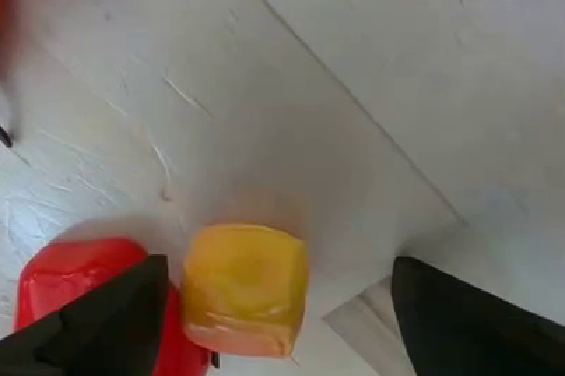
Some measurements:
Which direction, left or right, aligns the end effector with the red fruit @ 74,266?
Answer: My answer: left.
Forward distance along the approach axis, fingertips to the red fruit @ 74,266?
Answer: Approx. 6 millimeters.
